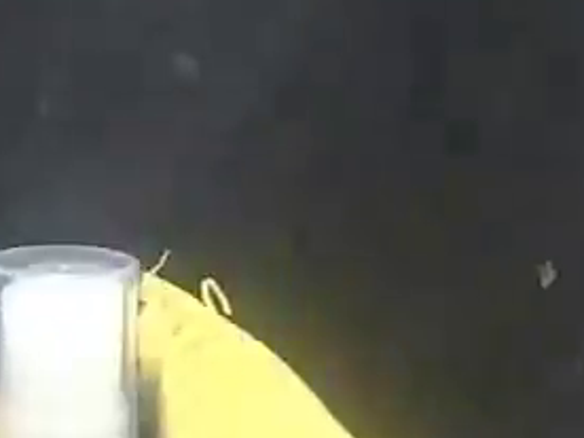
Prompt: the depth at the spot at pixel (140, 390)? Roughly is fine.
Response: 0.12 m

Prompt: the depth at the spot at pixel (318, 5)? Roughly is fine.
Response: 0.13 m

Prompt: the depth at the spot at pixel (489, 432)? Roughly is fine.
Response: 0.16 m

Prompt: the depth at the spot at pixel (32, 352)? Roughly is fine.
Response: 0.11 m

Prompt: the depth at the spot at pixel (193, 22)? Roughly is fine.
Response: 0.12 m

Prompt: the depth at the spot at pixel (81, 26)? Roughly is fine.
Response: 0.12 m

